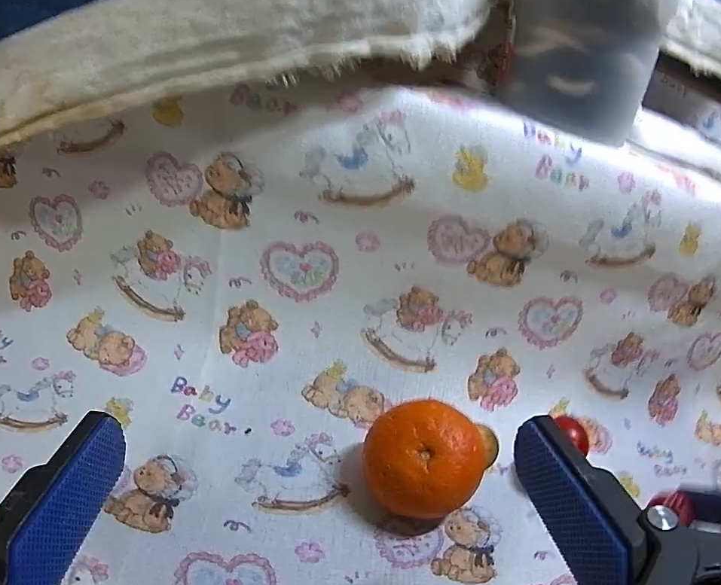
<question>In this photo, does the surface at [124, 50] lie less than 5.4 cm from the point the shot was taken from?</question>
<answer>no</answer>
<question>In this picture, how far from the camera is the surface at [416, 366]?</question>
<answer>23.8 cm</answer>
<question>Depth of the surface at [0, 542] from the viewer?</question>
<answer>5.1 cm</answer>
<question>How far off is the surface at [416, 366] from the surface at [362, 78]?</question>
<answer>14.3 cm</answer>
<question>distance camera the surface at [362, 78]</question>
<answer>17.6 cm</answer>
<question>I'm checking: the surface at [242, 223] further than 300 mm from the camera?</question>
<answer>no</answer>
